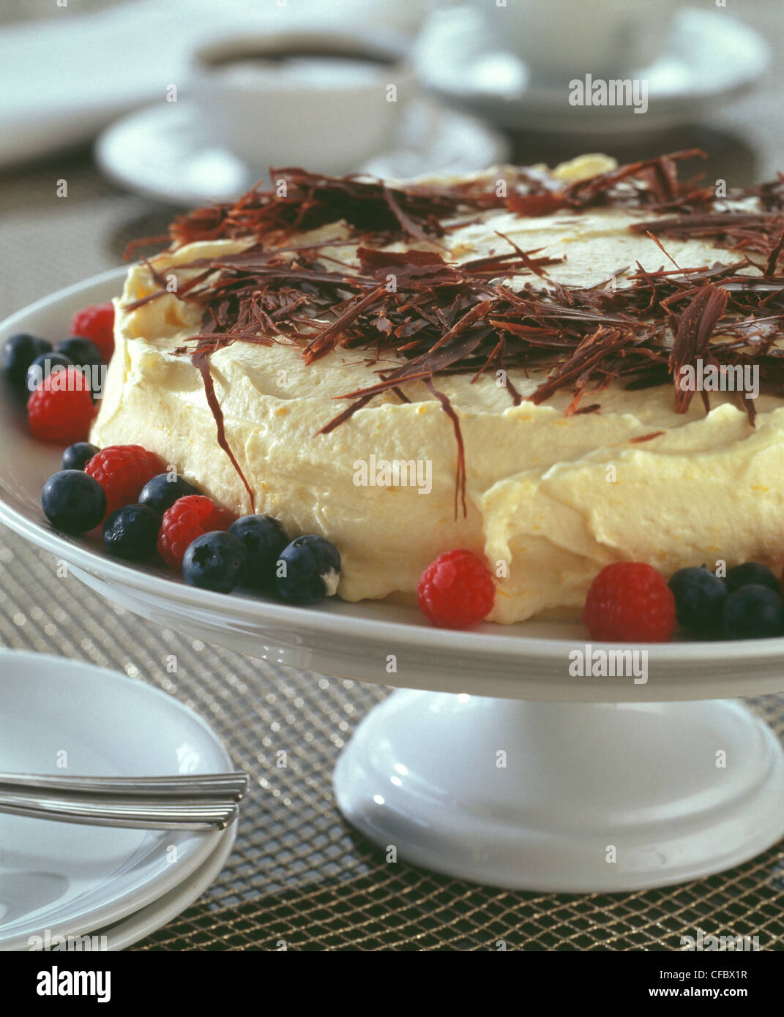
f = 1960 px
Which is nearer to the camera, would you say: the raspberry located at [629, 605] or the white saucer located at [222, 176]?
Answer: The raspberry.
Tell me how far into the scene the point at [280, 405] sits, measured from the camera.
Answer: Roughly 16.7 in.
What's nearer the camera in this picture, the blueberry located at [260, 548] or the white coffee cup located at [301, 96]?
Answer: The blueberry.
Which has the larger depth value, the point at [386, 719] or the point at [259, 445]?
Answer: The point at [386, 719].
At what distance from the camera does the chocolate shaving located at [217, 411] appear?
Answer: Roughly 16.9 in.
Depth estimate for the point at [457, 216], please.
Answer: Roughly 20.8 in.
